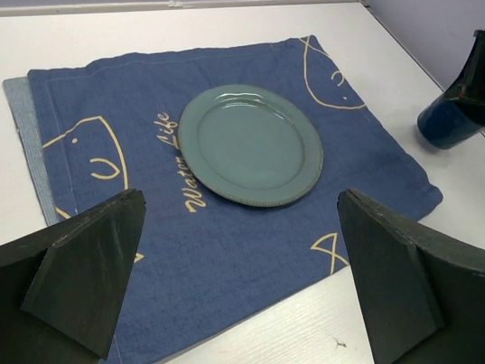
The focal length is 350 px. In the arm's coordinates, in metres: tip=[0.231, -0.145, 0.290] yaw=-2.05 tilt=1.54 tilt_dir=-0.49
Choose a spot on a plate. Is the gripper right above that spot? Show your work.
Plate: at (249, 144)
Spot straight below the gripper: (179, 324)
Offset right in the image: about 0.073 m
Offset up in the image: about 0.250 m
Image right, in the arm's axes = (cos(yaw), sin(yaw)) = (cos(-2.05), sin(-2.05)) = (-0.461, -0.887)
Image up, in the arm's axes = (-sin(yaw), cos(yaw)) = (0.887, -0.461)
Move = offset right * image right + offset up * image up = 0.073 * (-0.461, -0.887) + 0.250 * (0.887, -0.461) = (0.188, -0.180) m
New position = tip + move = (0.231, -0.145) + (0.188, -0.180) = (0.419, -0.325) m
Distance to move = sqrt(0.188^2 + (-0.180)^2) = 0.260 m
Lined up (within 0.02 m)? 0.260 >= 0.02, so no
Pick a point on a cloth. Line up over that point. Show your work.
Cloth: at (218, 259)
Spot straight below the gripper: (179, 324)
Offset right in the image: about 0.037 m
Offset up in the image: about 0.074 m
Image right, in the arm's axes = (cos(yaw), sin(yaw)) = (cos(-2.05), sin(-2.05)) = (-0.461, -0.887)
Image up, in the arm's axes = (-sin(yaw), cos(yaw)) = (0.887, -0.461)
Move = offset right * image right + offset up * image up = 0.037 * (-0.461, -0.887) + 0.074 * (0.887, -0.461) = (0.049, -0.067) m
New position = tip + move = (0.231, -0.145) + (0.049, -0.067) = (0.280, -0.212) m
Distance to move = sqrt(0.049^2 + (-0.067)^2) = 0.083 m
Lined up to begin with (within 0.02 m)? 0.083 >= 0.02, so no
